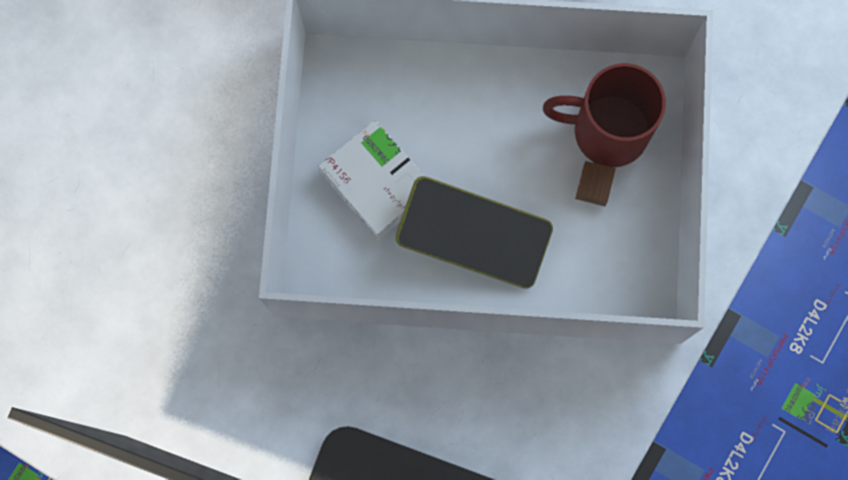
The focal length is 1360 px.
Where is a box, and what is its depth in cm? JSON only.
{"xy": [372, 178], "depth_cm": 134.0}
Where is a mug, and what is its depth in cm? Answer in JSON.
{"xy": [616, 111], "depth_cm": 137.5}
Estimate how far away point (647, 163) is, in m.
1.369
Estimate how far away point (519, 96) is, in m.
1.384
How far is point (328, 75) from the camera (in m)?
1.390
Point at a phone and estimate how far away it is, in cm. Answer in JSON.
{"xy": [474, 232], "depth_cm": 131.9}
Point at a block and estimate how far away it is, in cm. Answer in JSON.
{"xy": [595, 183], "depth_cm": 134.5}
